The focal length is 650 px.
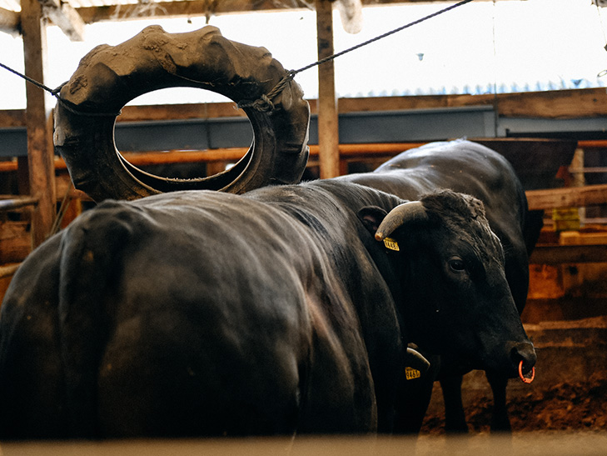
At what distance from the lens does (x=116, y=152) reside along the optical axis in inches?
112

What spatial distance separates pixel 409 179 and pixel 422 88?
2705mm

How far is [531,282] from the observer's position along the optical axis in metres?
5.74

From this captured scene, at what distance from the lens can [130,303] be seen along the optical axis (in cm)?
118

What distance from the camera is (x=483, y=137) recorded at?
5211 mm

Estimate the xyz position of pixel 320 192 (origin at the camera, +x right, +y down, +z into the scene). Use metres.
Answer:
(0.06, -0.12, 2.26)

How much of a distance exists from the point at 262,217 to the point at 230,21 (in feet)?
16.8

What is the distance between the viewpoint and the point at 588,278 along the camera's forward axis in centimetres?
578

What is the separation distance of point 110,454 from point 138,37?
1.95m

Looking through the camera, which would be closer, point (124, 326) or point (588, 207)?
point (124, 326)

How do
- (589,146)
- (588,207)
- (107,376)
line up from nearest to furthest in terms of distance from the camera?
(107,376) → (589,146) → (588,207)

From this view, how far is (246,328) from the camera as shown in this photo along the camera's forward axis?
1.25m

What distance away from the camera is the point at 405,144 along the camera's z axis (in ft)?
20.6

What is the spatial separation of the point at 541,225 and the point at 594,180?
516cm

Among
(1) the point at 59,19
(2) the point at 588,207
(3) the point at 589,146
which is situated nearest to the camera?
(1) the point at 59,19

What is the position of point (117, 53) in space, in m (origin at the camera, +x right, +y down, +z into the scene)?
(-0.75, -0.71, 2.63)

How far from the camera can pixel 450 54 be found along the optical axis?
643cm

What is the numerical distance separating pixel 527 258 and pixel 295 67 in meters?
3.04

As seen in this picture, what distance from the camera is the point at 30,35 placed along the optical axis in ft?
15.0

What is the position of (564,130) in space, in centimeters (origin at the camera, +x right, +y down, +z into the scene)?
(208, -78, 517)

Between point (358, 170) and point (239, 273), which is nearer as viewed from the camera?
point (239, 273)

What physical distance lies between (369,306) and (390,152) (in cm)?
453

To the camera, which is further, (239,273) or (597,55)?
(597,55)
